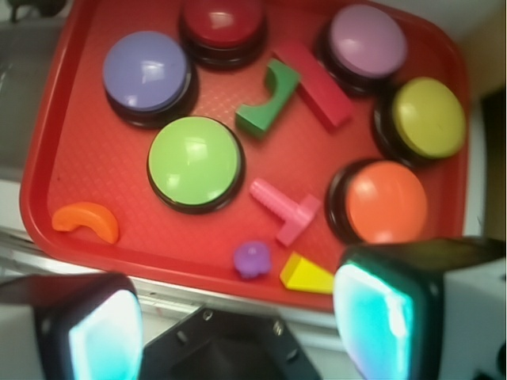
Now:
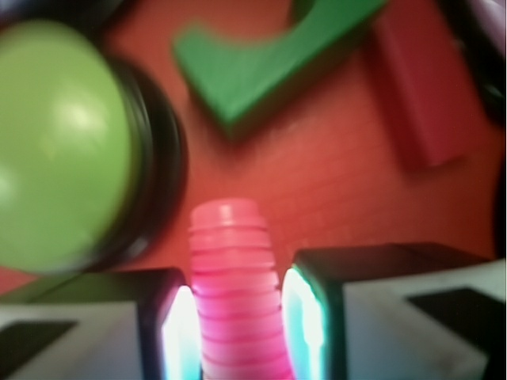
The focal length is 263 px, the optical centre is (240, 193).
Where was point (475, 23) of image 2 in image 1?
[339, 66]
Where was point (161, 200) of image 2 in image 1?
[240, 169]
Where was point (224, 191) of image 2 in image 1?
[261, 160]
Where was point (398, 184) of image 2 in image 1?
[327, 137]
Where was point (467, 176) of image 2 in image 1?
[355, 126]
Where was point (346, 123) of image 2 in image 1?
[300, 120]
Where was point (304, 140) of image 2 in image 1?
[286, 131]
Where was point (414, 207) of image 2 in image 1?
[337, 144]
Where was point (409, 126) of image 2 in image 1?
[322, 115]
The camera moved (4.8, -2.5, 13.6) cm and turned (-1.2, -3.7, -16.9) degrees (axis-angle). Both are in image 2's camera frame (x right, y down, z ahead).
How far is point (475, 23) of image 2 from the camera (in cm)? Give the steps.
Same point in image 1: (339, 66)
Lens distortion: too large to triangulate
Estimated depth ≈ 7.6 cm
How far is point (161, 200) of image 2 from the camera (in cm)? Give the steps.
Same point in image 1: (240, 169)
Lens distortion: small
Without the rotation = (240, 169) rotated by (1.2, 3.7, 16.9) degrees = (265, 167)
Parallax in x = 265 - 161 = 104 px
Pixels from centre = 265 - 240 = 25 px
Depth = (focal length · move right - pixels from centre · move ahead) / parallax = (263 · 4.8 - 25 · 13.6) / 104 = (1262.4 - 340) / 104 = 922.4 / 104 = 8.9 cm
